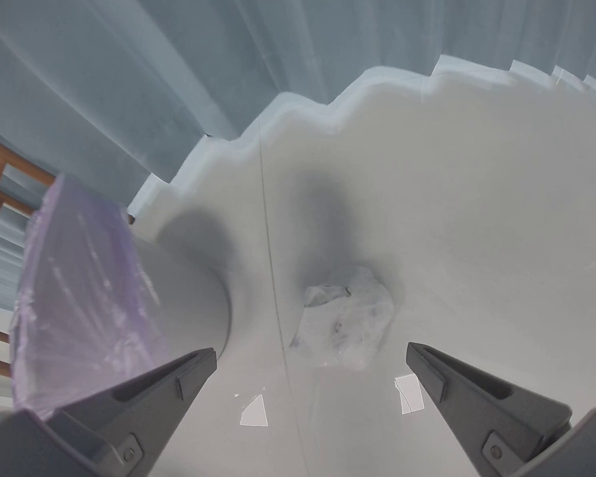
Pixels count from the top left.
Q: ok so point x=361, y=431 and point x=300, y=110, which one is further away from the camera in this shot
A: point x=300, y=110
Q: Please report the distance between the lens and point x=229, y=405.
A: 22.2 cm
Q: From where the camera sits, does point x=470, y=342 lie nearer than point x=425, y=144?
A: yes
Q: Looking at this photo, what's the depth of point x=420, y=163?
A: 26.1 cm
